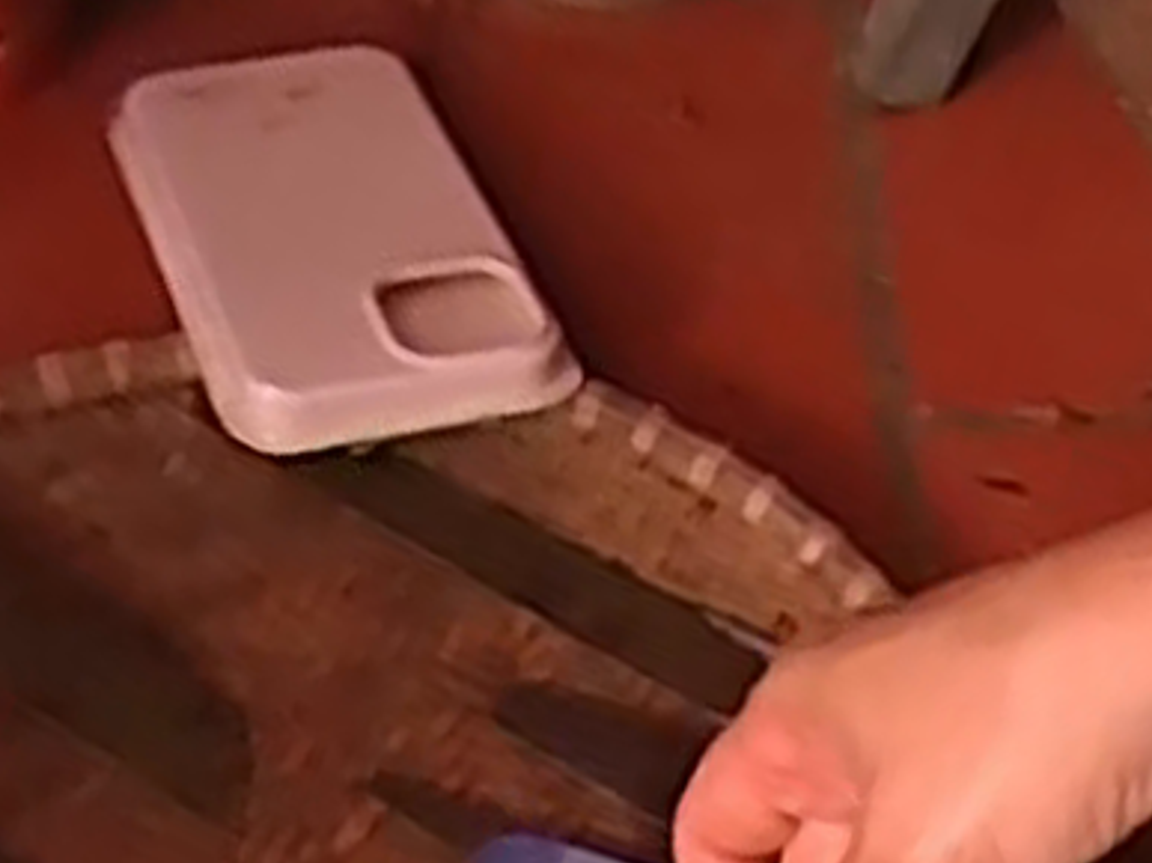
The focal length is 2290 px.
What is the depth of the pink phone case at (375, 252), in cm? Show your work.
Edges: (262, 59), (413, 436)
Real size ≈ 10.9 cm
Size in pixels = √((413 - 262)² + (436 - 59)²) = 406 px
Depth = focal length × real size / size in pixels = 2290 × 10.9 / 406 = 61.5 cm
